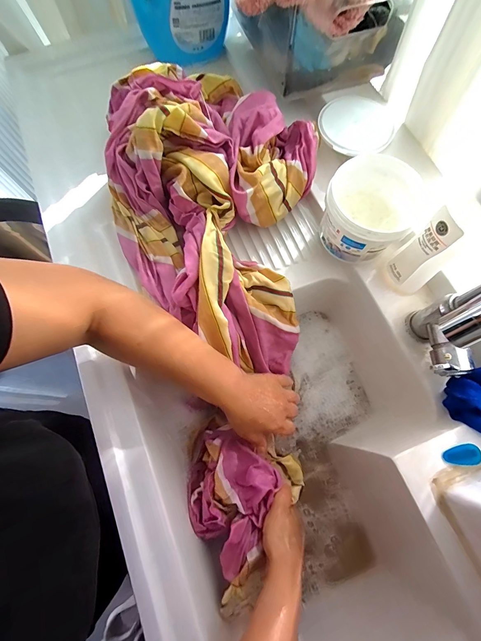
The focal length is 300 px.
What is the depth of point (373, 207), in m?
0.390
